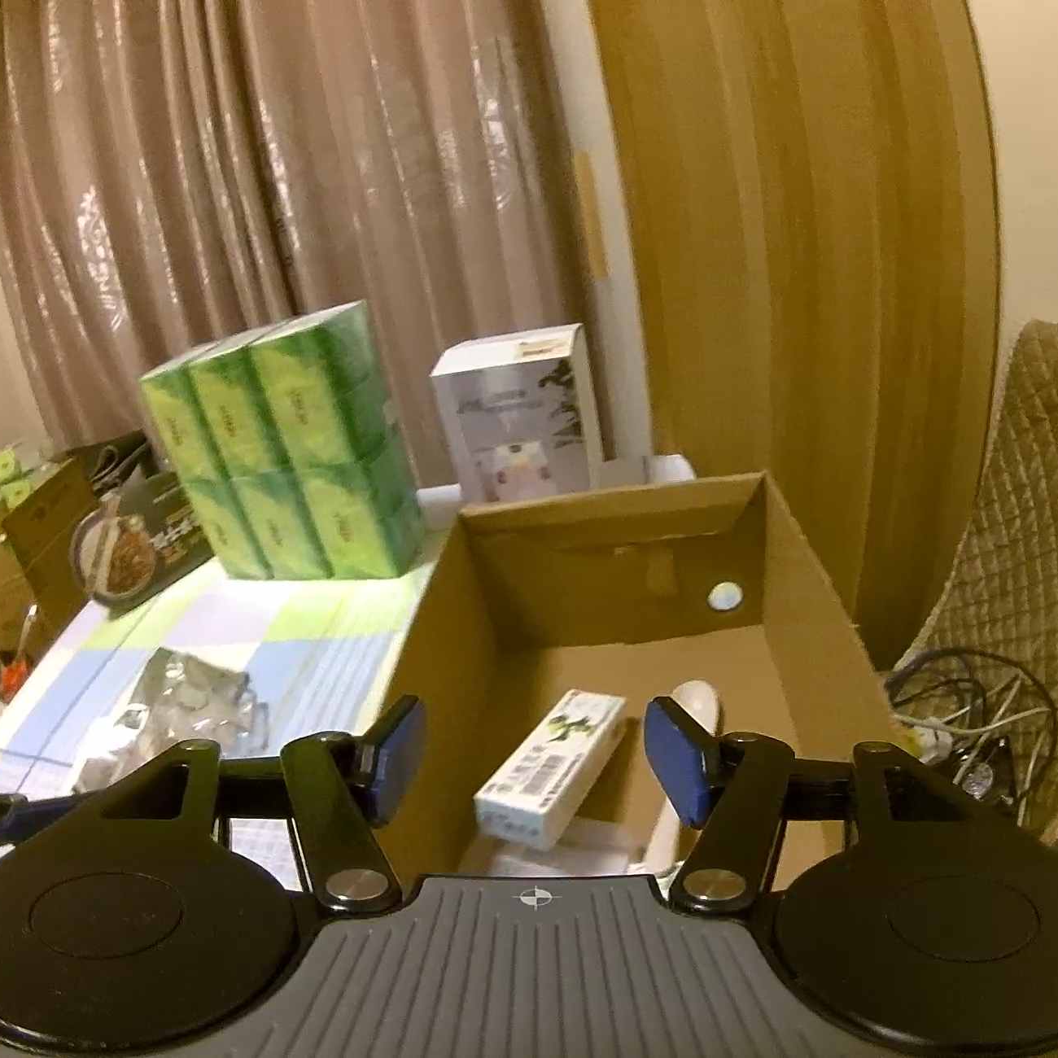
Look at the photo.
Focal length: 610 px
<question>Say whether the cardboard box at <552, 596> appears up or down from the small white carton at <529, 802> in the image.</question>
<answer>up</answer>
<question>Imagine the robot picked up the small white carton at <529, 802> and placed it at the cardboard box at <552, 596>. Would it have moved the object closer to the camera or farther from the camera?</question>
<answer>farther</answer>
<question>The small white carton at <529, 802> wider than 0.9 inches? Yes or no?</question>
<answer>yes</answer>
